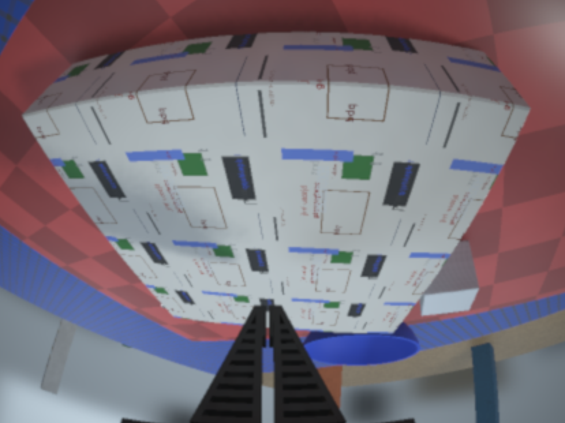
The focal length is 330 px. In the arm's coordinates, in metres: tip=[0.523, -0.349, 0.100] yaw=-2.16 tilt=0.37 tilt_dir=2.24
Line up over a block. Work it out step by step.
Block: at (452, 284)
Spot straight below the gripper: (274, 263)
Offset right in the image ≈ 0.112 m
Offset up in the image ≈ -0.026 m
Image right, in the arm's axes = (cos(yaw), sin(yaw)) = (cos(-2.16), sin(-2.16)) = (-0.556, -0.831)
Image up, in the arm's axes = (-sin(yaw), cos(yaw)) = (0.831, -0.556)
Move = offset right · image right + offset up · image up = 0.112 · (-0.556, -0.831) + (-0.026) · (0.831, -0.556) = (-0.084, -0.079) m
Target = tip + move = (0.523, -0.349) + (-0.084, -0.079) = (0.439, -0.428) m
Distance to move = √((-0.084)² + (-0.079)²) = 0.115 m
Lined up to begin with (within 0.02 m)? 0.115 ≥ 0.02, so no
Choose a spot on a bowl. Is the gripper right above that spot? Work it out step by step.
Bowl: at (362, 347)
Spot straight below the gripper: (274, 263)
Offset right in the image ≈ 0.103 m
Offset up in the image ≈ -0.217 m
Image right, in the arm's axes = (cos(yaw), sin(yaw)) = (cos(-2.16), sin(-2.16)) = (-0.556, -0.831)
Image up, in the arm's axes = (-sin(yaw), cos(yaw)) = (0.831, -0.556)
Move = offset right · image right + offset up · image up = 0.103 · (-0.556, -0.831) + (-0.217) · (0.831, -0.556) = (-0.238, 0.035) m
Target = tip + move = (0.523, -0.349) + (-0.238, 0.035) = (0.285, -0.314) m
Distance to move = √((-0.238)² + 0.035²) = 0.241 m
Lined up (within 0.02 m)? 0.241 ≥ 0.02, so no
